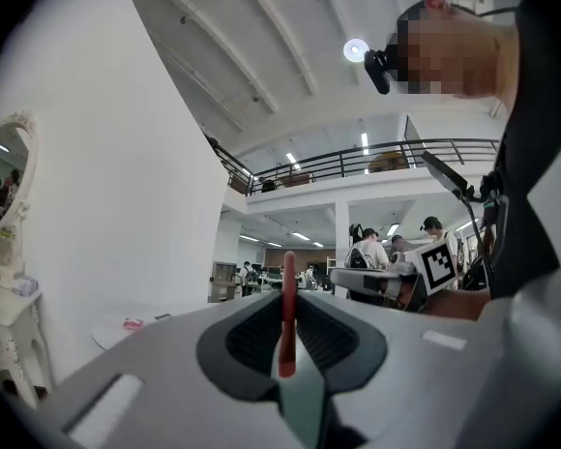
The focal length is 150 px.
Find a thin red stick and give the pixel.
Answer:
(287, 314)

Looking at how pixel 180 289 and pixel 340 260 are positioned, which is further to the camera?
pixel 340 260

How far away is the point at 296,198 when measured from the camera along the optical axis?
120.54 inches

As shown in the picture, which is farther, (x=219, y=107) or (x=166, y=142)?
(x=219, y=107)

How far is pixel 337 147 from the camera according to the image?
5.74 m

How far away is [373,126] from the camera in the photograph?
14.137ft

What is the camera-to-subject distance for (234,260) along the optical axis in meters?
4.97

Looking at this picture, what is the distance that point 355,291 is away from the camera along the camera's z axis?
8.38 inches

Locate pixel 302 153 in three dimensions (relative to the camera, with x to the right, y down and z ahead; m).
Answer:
(1.001, -3.366, 6.442)

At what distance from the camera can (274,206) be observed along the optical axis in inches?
130.43

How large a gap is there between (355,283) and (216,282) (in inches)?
186.07

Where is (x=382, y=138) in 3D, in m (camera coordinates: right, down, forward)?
(4.115, -3.517, 4.664)

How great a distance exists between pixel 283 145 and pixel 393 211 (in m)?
5.18

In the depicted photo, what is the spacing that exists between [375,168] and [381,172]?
717mm

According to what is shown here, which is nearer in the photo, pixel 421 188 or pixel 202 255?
pixel 202 255

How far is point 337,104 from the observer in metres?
3.48

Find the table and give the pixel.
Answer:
(110, 333)

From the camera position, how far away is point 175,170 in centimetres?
101.5

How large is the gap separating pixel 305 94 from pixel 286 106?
808 millimetres
